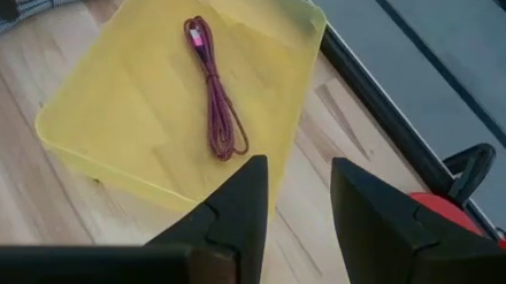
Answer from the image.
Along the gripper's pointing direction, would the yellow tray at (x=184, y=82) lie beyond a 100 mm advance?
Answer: yes
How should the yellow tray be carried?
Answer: Keep it level so nothing slides off
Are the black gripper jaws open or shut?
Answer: The gripper jaws are open.
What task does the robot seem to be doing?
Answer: Probably picking up a bundled cord
